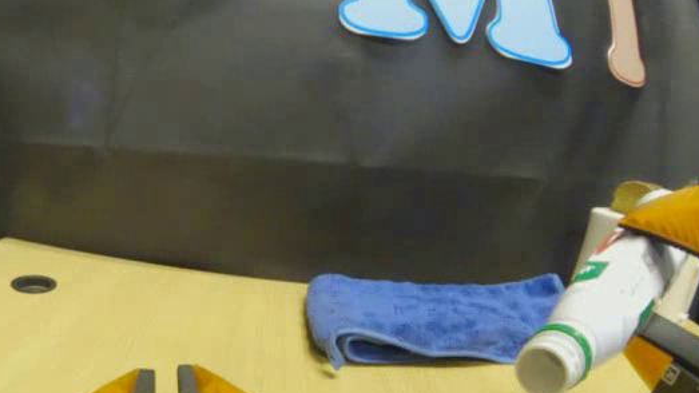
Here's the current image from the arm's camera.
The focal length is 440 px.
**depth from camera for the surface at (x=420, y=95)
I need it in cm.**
61.1 centimetres.

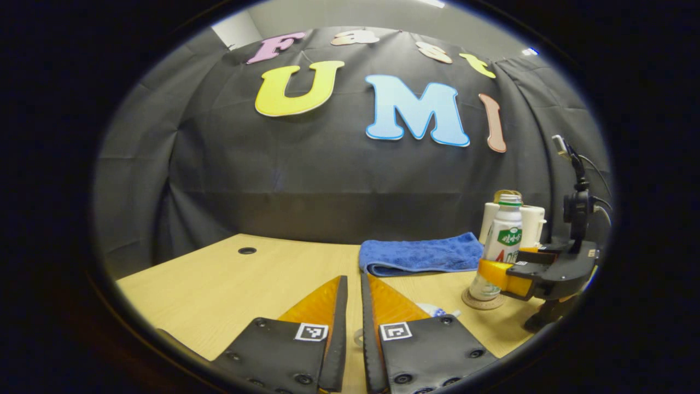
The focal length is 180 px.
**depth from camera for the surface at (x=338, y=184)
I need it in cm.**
58.2 centimetres.

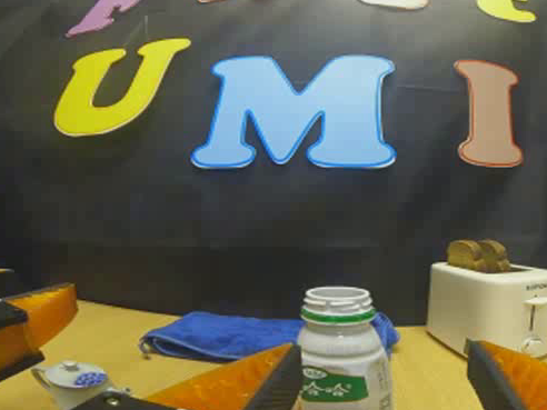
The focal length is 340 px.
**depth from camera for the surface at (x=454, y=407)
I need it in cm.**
24.5 centimetres.

